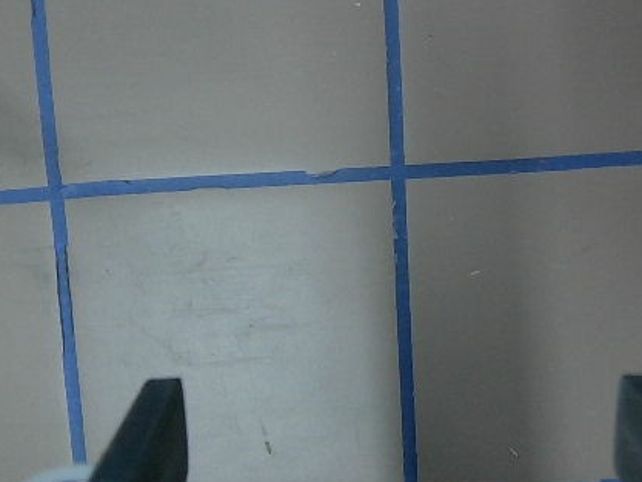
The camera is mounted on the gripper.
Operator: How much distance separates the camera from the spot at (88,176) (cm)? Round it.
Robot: 51cm.
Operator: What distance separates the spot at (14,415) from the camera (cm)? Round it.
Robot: 54cm.
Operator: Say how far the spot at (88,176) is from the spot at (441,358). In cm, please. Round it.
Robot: 28cm.
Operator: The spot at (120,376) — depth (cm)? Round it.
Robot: 53cm.
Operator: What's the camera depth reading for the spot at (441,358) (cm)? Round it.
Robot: 52cm.
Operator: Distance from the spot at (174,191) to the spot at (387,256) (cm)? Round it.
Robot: 16cm.
